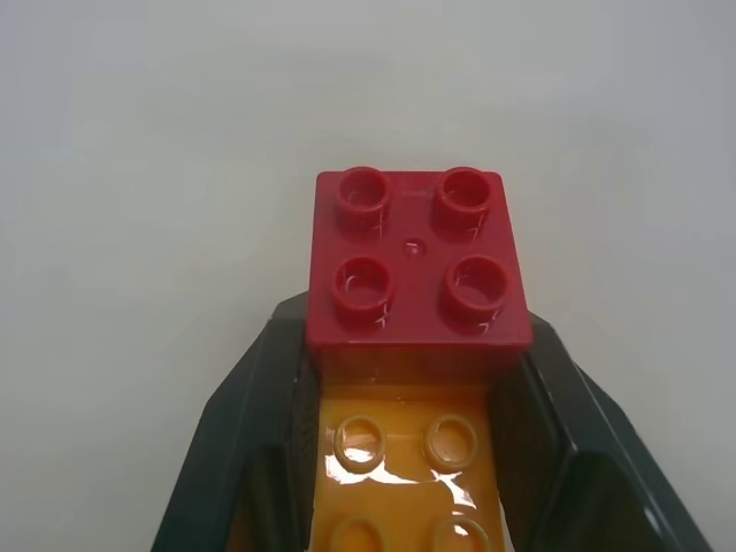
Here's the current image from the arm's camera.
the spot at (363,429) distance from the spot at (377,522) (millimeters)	15
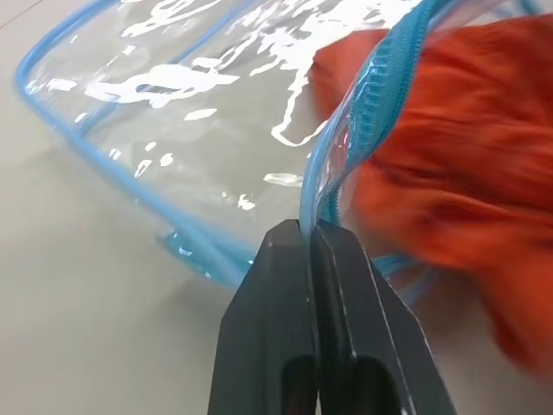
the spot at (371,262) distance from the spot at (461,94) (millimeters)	122
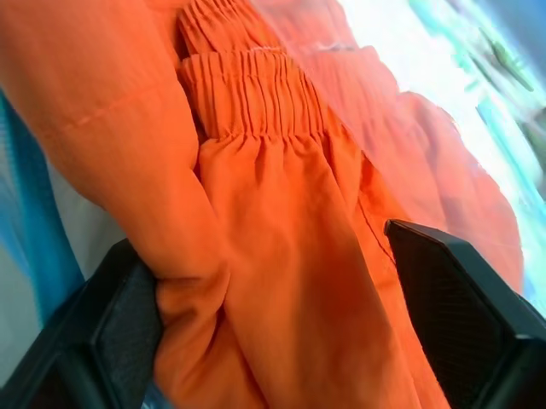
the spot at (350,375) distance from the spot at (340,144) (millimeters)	76
